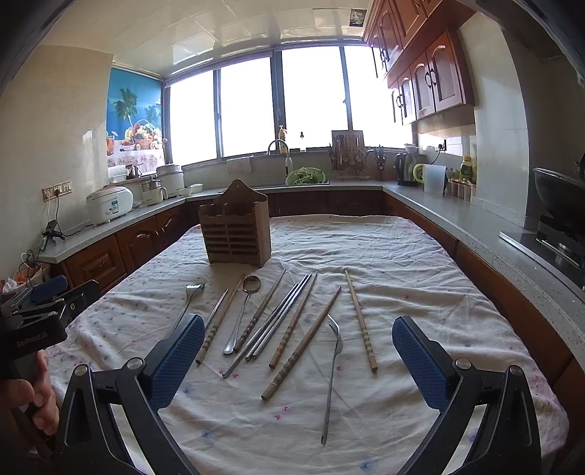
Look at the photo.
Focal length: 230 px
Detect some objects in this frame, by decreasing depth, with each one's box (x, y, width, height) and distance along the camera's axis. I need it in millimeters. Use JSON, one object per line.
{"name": "white rice cooker", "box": [156, 164, 29, 33], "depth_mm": 1689}
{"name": "green vegetable basket", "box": [286, 167, 41, 19], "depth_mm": 1670}
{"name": "black electric kettle", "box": [395, 153, 23, 33], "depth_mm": 1300}
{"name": "white plastic pitcher", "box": [413, 164, 33, 31], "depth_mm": 958}
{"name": "wooden utensil holder", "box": [199, 179, 72, 88], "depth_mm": 462}
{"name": "silver spoon", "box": [223, 275, 38, 80], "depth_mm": 405}
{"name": "silver spoon", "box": [165, 283, 40, 55], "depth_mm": 377}
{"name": "silver spoon", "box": [321, 314, 22, 131], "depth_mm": 254}
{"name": "wooden chopstick", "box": [268, 272, 49, 97], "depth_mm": 245}
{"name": "wooden chopstick", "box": [345, 270, 33, 102], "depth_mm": 232}
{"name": "wooden chopstick", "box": [261, 286, 80, 115], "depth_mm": 195}

